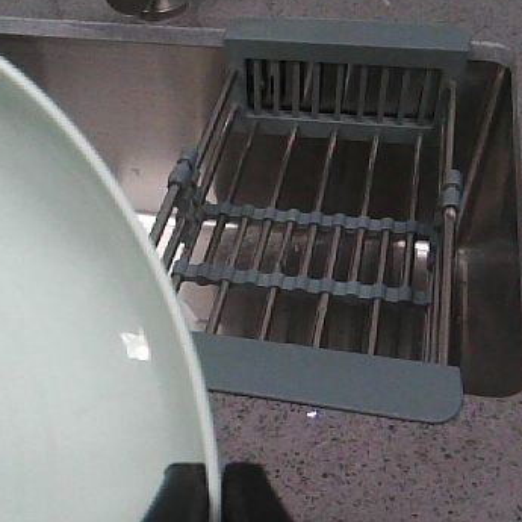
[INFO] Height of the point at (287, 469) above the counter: 0.0 cm
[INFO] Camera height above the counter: 29.3 cm
